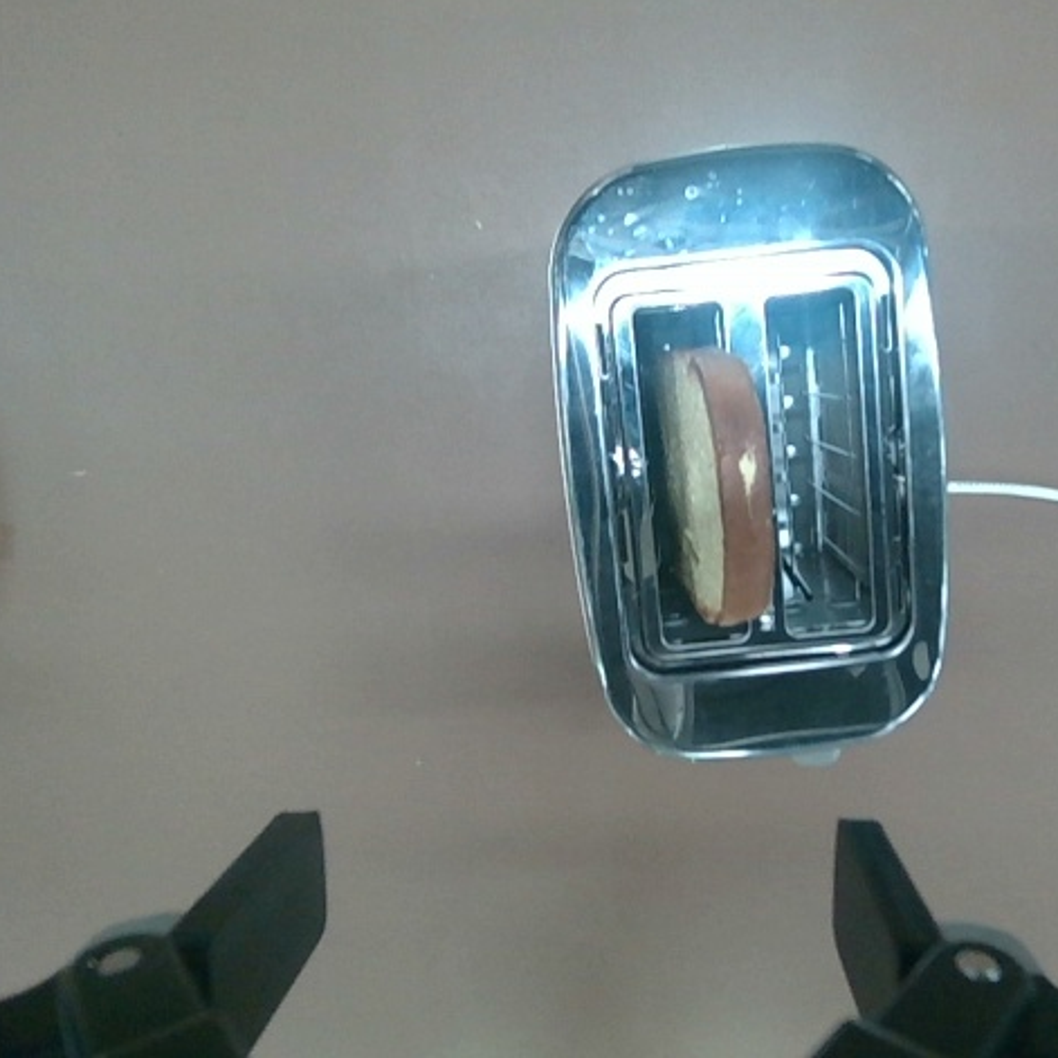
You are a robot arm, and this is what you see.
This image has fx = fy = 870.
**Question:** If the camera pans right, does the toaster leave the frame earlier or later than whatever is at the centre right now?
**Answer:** later

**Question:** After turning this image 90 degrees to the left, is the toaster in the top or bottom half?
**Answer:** top

